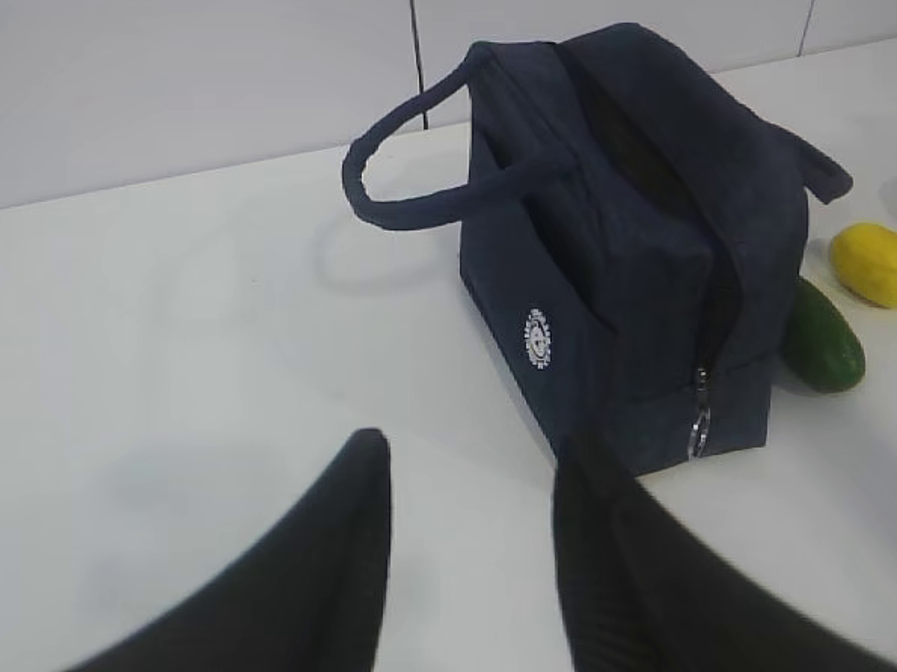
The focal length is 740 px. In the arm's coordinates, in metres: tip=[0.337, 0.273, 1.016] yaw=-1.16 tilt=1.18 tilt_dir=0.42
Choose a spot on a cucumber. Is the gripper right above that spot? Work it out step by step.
Cucumber: pixel (822, 344)
Where the gripper would land: below the picture
Gap right in the picture ≈ 0.217 m
Gap up in the picture ≈ 0.252 m
Picture right, in the arm's axes = (cos(yaw), sin(yaw)) = (cos(-1.16), sin(-1.16)) = (0.399, -0.917)
Picture up, in the arm's axes = (-sin(yaw), cos(yaw)) = (0.917, 0.399)
Move = gap right * picture right + gap up * picture up = 0.217 * (0.399, -0.917) + 0.252 * (0.917, 0.399) = (0.318, -0.098) m
New position = tip + move = (0.337, 0.273) + (0.318, -0.098) = (0.655, 0.175) m
Distance to move = sqrt(0.318^2 + (-0.098)^2) = 0.333 m
Lined up (within 0.02 m)? 0.333 >= 0.02, so no
